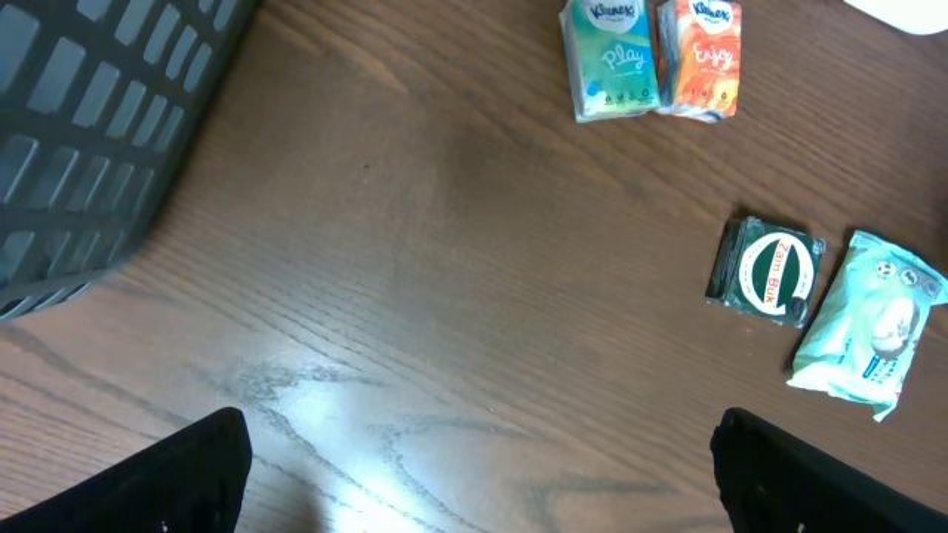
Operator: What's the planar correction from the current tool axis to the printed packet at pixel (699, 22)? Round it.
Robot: 14 cm to the right and 8 cm up
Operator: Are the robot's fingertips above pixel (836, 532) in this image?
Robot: yes
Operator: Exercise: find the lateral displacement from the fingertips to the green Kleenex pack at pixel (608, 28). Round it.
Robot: 8 cm to the right
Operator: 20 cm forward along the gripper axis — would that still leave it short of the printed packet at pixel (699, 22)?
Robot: yes
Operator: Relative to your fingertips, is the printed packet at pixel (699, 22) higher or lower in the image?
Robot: higher
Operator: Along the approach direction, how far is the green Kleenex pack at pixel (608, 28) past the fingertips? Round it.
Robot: 26 cm
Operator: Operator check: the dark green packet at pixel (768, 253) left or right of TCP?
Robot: right
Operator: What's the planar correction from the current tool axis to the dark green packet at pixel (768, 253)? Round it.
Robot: 20 cm to the right and 6 cm down
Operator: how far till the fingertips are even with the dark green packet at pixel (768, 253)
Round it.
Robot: 22 cm
